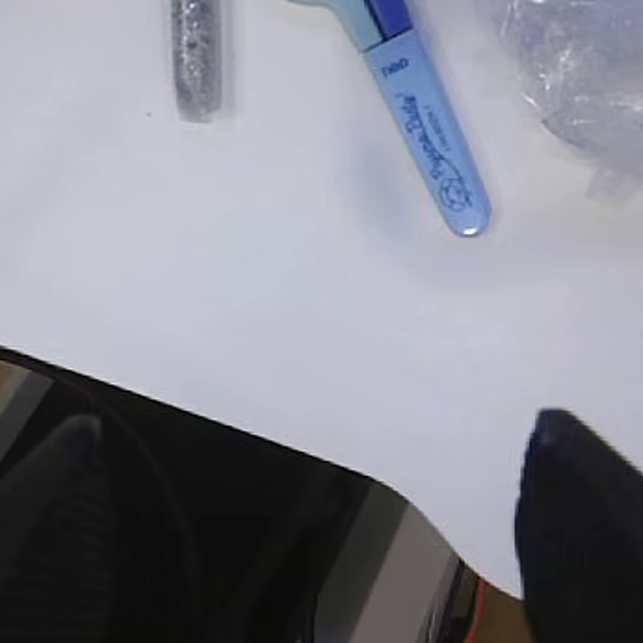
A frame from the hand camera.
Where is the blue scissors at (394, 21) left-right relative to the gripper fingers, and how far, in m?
right by 0.03 m
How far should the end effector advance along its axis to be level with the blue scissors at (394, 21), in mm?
190 mm
